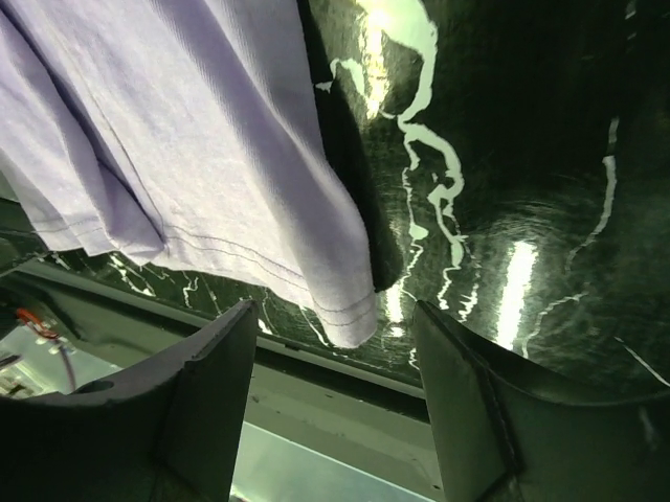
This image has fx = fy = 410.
How far are the fingers' ends from the lavender cloth at pixel x=165, y=149, in inches?
3.7 in
